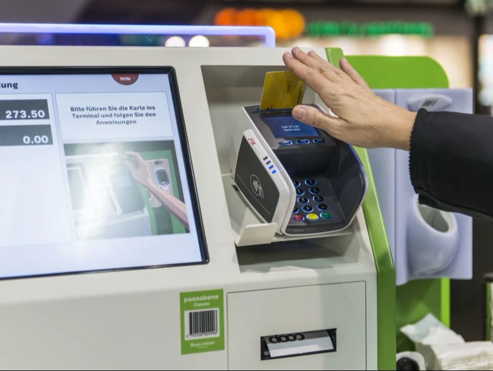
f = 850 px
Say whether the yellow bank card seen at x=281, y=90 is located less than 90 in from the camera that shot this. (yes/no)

Yes.

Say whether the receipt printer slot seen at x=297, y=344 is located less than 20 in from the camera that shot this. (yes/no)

No.

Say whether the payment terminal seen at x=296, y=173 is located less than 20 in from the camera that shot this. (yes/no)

No.

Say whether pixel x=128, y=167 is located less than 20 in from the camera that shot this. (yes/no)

No.

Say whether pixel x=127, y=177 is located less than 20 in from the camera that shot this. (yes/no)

No.

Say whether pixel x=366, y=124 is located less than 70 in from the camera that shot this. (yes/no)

Yes.

